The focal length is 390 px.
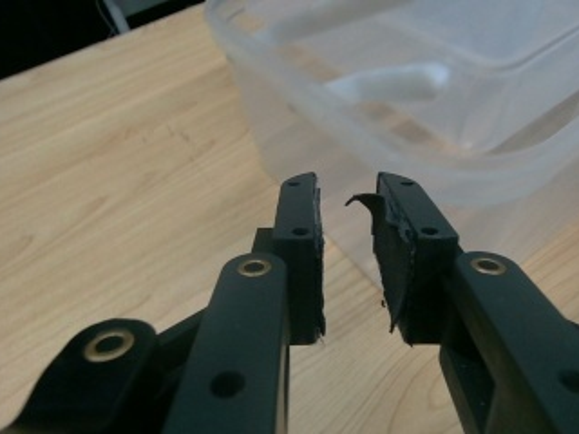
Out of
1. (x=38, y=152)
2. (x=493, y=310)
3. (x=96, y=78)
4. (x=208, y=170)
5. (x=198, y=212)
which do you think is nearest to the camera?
(x=493, y=310)

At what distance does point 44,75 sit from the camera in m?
0.41

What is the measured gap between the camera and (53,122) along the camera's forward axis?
349 mm

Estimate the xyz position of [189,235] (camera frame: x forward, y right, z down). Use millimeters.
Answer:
(241, -60, 11)

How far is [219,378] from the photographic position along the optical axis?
0.176ft

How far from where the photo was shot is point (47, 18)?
67.06 inches

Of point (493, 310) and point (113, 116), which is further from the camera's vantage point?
point (113, 116)

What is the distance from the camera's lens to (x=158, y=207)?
0.26 meters

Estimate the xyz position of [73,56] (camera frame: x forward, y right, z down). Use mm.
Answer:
(427, -225, -167)

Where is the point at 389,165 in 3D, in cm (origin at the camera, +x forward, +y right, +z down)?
(11.4, 3.0, -1.5)

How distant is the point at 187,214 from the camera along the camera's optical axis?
0.832 feet

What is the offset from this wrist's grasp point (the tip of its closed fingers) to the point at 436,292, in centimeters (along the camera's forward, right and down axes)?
(-2.9, 1.3, 1.4)

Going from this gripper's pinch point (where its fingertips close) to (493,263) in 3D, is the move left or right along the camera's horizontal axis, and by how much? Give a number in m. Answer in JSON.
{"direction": "right", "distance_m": 0.021}

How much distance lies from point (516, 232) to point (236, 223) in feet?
0.50

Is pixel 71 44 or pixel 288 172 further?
pixel 71 44

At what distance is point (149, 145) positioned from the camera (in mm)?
307

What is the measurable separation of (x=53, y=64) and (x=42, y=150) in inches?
5.99

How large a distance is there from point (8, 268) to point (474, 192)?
26.6cm

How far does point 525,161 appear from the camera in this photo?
11.0cm

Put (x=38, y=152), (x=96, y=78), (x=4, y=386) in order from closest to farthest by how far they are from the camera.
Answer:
(x=4, y=386)
(x=38, y=152)
(x=96, y=78)

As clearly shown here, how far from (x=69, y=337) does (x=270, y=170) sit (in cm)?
14.5

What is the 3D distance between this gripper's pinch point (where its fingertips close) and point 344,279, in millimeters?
101

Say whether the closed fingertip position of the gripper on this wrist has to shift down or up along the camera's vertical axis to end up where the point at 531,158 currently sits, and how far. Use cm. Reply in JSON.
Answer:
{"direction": "up", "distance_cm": 1.9}

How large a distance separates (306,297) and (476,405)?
0.04 metres

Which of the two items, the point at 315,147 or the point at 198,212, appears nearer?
the point at 315,147

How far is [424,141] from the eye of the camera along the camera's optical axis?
0.27 m

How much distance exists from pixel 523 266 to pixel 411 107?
146 millimetres
